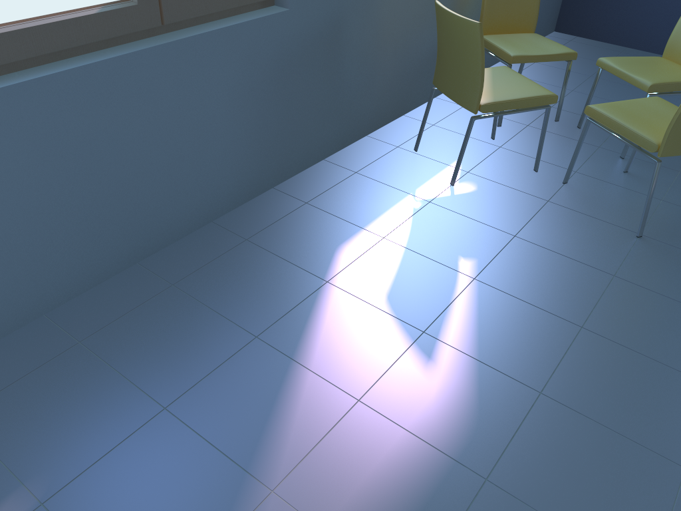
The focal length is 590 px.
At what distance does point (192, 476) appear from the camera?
1.43 m

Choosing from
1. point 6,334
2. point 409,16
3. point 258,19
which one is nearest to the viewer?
point 6,334

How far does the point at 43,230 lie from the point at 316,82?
1271 mm

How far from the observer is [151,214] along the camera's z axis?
2047 mm

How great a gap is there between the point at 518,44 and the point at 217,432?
2.56 m

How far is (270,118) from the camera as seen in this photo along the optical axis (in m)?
2.35

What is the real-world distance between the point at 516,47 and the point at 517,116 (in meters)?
0.39

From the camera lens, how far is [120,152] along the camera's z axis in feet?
6.03

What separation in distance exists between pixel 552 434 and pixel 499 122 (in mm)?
1998

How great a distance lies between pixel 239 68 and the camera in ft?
6.92

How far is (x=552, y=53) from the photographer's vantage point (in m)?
3.01

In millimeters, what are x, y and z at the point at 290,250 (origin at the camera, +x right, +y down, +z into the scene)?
(-186, -18, 2183)

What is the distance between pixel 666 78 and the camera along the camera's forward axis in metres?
2.77

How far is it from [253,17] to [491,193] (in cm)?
123

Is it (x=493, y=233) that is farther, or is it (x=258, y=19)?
(x=493, y=233)

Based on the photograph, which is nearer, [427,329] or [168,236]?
[427,329]

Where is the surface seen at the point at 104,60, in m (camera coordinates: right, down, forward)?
(-0.67, -0.55, 1.68)

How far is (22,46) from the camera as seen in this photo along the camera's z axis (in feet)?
5.03

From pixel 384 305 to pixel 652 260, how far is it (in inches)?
42.8

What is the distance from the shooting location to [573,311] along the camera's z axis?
1.98 metres

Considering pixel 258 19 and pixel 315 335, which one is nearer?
pixel 315 335

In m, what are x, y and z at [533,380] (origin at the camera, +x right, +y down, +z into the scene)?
(0.56, 0.36, 1.72)

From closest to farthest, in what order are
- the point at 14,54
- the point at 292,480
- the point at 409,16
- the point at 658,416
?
the point at 292,480
the point at 14,54
the point at 658,416
the point at 409,16
